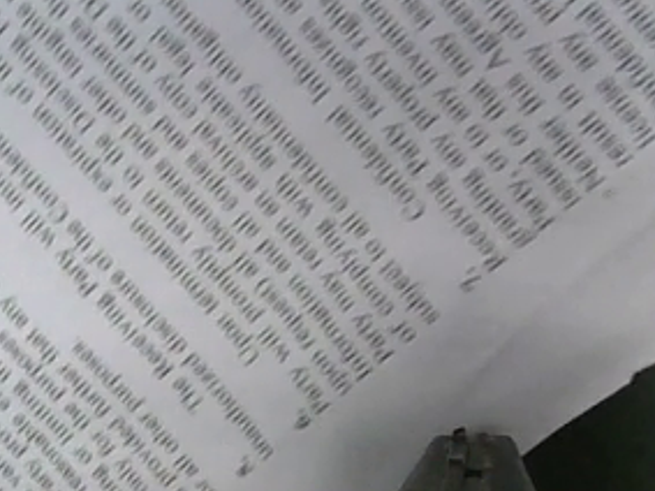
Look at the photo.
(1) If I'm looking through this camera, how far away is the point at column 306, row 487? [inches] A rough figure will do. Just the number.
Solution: 6
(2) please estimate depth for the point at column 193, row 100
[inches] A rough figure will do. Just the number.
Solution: 6
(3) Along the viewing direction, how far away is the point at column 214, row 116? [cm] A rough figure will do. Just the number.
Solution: 15
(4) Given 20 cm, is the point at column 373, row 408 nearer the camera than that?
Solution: Yes
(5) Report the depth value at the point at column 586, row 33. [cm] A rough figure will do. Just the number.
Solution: 13
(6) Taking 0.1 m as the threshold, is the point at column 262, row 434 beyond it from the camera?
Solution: Yes
